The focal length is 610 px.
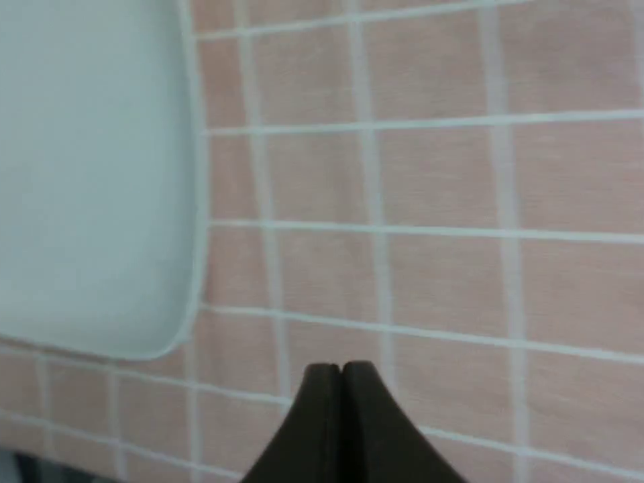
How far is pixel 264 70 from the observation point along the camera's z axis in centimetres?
25.0

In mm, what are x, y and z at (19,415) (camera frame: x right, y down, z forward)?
(-169, 97, 337)

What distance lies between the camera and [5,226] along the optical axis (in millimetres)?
317

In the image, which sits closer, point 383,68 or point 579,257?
point 579,257

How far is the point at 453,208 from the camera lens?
0.741 feet

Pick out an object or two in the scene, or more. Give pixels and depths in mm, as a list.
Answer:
- plate (39, 201): 304 mm

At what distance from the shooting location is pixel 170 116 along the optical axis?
0.866 ft

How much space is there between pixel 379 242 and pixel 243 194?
6.3 cm

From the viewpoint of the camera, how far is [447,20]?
220 mm

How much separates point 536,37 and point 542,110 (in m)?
0.025

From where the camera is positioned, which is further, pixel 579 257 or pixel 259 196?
pixel 259 196

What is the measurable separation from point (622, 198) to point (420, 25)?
9.3cm

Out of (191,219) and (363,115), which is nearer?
(363,115)

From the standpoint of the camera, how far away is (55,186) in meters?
0.298

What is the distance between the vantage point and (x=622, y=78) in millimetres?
201

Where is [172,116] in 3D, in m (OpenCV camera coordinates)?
(-0.064, -0.054, 0.263)

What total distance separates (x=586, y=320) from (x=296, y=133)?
12.9 centimetres

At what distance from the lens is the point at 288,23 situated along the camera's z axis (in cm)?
24.3
